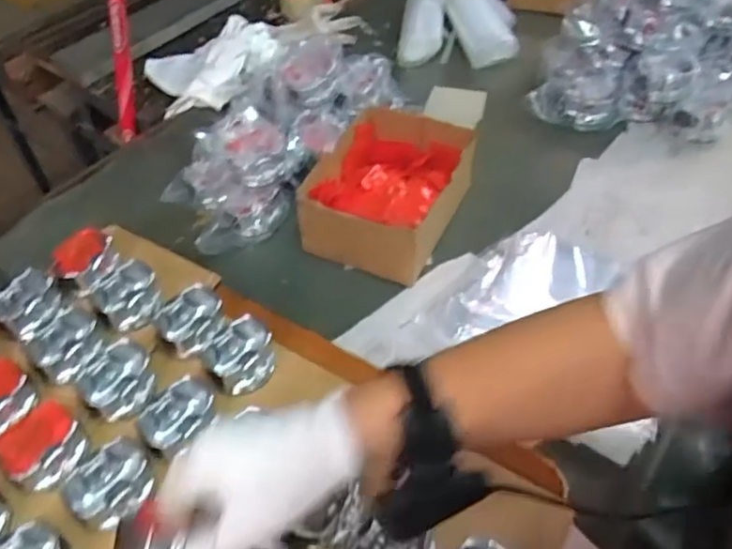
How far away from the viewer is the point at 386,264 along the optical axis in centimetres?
70.5

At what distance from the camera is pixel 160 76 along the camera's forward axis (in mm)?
1007

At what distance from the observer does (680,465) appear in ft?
1.855

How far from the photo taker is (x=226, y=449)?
1.189ft

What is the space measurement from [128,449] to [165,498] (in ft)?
0.731

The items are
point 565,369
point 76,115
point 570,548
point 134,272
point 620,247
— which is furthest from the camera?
point 76,115

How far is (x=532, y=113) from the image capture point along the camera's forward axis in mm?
909

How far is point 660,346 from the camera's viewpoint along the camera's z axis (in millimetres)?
344

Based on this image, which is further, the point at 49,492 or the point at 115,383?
the point at 115,383

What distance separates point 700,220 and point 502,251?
0.887ft

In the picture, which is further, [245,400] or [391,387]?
[245,400]

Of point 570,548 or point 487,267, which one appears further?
point 487,267

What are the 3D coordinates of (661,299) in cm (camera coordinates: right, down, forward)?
(16.4, 1.4, 35.2)

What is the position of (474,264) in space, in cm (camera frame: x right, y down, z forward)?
(12.8, -1.3, 73.9)

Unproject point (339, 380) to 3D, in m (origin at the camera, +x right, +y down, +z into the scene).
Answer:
(-0.027, 0.108, 0.643)

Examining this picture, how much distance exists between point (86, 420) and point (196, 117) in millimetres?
508

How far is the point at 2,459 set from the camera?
0.550 metres

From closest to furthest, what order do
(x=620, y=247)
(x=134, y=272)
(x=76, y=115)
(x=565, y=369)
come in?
(x=565, y=369) → (x=134, y=272) → (x=620, y=247) → (x=76, y=115)

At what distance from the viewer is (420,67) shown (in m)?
0.982

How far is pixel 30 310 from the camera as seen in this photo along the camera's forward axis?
2.162 ft

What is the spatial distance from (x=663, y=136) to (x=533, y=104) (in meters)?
0.179

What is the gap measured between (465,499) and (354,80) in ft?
2.035

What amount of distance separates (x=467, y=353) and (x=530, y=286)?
1.133 feet
